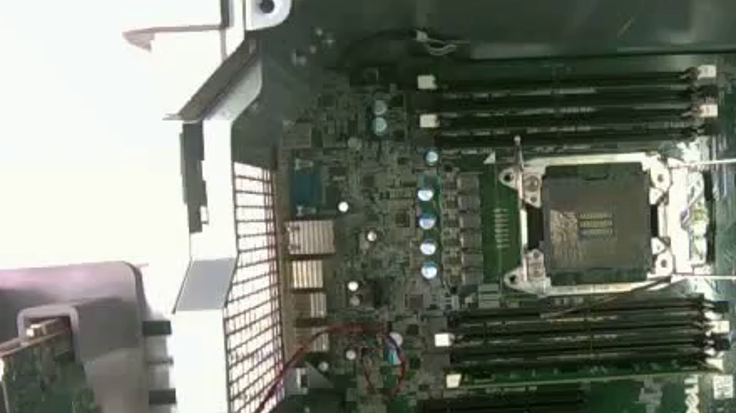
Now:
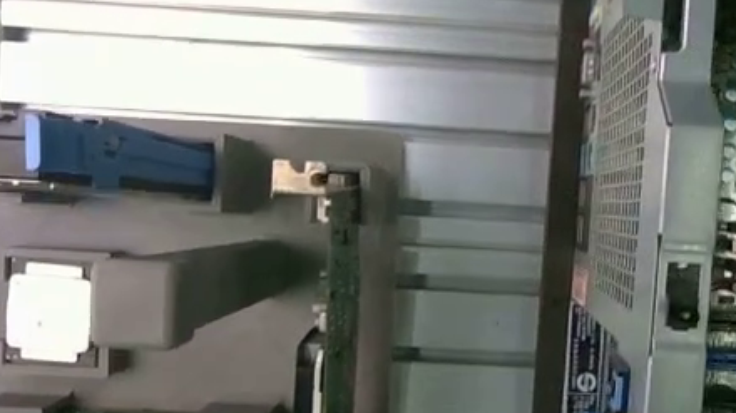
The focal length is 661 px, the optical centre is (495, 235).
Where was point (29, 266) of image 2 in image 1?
out of view
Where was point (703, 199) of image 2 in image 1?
[213, 376]
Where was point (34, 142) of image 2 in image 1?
out of view
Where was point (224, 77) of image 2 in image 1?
out of view
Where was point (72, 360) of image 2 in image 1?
out of view
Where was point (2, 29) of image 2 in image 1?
out of view
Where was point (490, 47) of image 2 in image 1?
hidden
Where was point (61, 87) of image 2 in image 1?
out of view
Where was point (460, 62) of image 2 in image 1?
hidden
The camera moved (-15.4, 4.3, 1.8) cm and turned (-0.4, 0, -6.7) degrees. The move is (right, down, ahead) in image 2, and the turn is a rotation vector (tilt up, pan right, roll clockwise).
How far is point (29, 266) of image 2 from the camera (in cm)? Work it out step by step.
Match in image 1: out of view, so can't triangulate
Depth ≈ 33.3 cm
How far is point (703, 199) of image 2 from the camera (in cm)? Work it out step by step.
Match in image 1: (213, 376)
Lens distortion: small
Corrected for the turn = (213, 376) rotated by (0.4, 0, 6.7) degrees = (199, 337)
Disparity in x = 199 - 703 = -504 px
Pixels from centre = 199 - 495 = -296 px
Depth = (focal length · move right - pixels from centre · move ahead) / disparity = (661 · (-15.4) - (-296) · 1.8) / (-504) = (-10179.4 - (-532.8)) / (-504) = -9646.6 / (-504) = 19.1 cm
